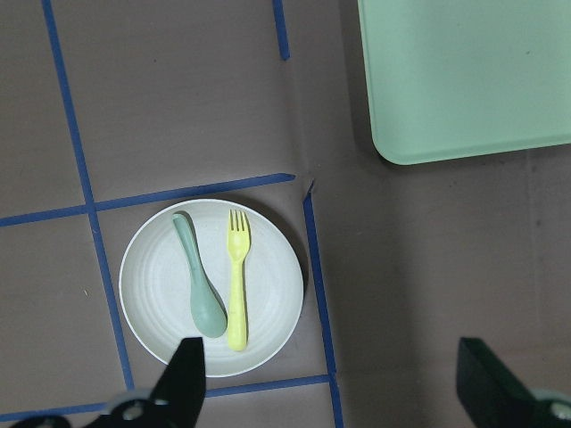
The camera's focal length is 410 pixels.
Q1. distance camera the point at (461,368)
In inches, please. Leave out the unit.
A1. 5.7

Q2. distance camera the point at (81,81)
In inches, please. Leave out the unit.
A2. 17.7

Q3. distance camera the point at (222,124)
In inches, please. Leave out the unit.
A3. 17.8

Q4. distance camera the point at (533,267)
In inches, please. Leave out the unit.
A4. 18.1

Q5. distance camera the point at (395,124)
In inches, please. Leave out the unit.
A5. 17.4

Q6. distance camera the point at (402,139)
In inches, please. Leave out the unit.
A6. 17.5

